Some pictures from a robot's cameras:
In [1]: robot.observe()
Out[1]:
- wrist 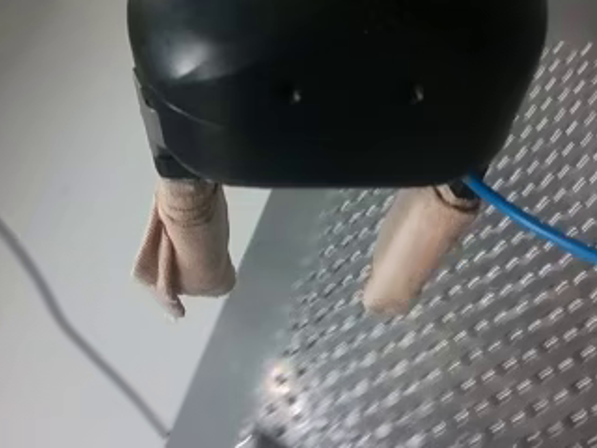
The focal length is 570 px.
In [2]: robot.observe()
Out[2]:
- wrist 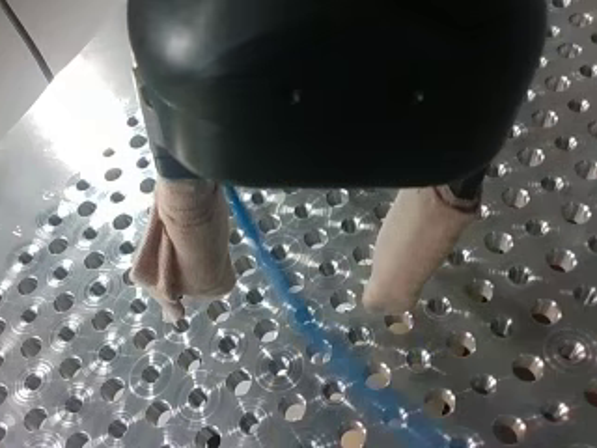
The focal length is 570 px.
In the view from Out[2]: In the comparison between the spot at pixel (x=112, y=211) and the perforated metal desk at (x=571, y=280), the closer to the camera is the perforated metal desk at (x=571, y=280).
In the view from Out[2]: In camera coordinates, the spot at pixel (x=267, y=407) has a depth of 17.6 centimeters.
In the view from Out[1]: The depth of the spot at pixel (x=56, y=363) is 42.1 centimeters.
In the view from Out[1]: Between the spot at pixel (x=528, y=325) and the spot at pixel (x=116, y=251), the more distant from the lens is the spot at pixel (x=116, y=251).
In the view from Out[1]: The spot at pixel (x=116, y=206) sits 49.0 centimeters from the camera.
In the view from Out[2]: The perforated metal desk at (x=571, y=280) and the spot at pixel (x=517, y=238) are 2.2 centimeters apart.
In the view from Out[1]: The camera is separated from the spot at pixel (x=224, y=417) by 36.8 centimeters.
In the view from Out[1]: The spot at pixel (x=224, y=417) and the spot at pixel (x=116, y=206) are 21.8 centimeters apart.
